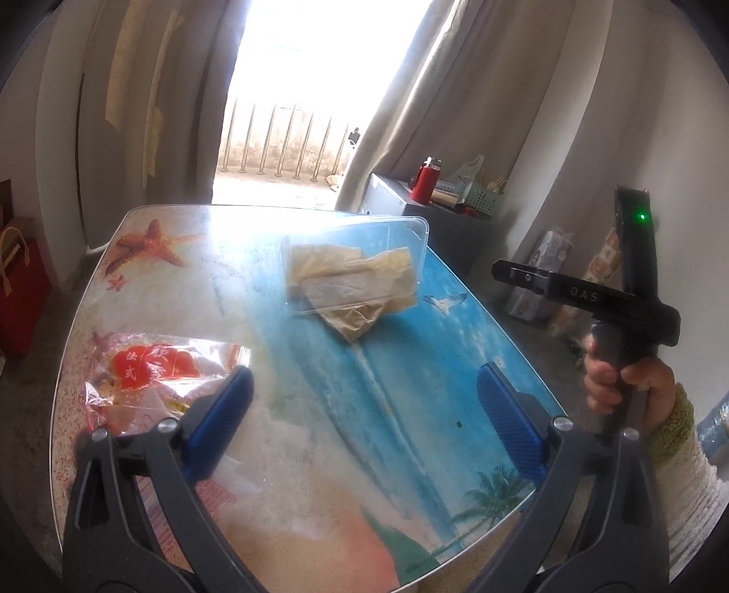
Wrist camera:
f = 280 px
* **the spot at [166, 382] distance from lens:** 14.7cm
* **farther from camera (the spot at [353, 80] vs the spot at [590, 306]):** the spot at [353, 80]
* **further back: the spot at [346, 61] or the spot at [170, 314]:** the spot at [346, 61]
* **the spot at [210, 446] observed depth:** 7.0cm
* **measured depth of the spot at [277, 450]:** 18.8cm
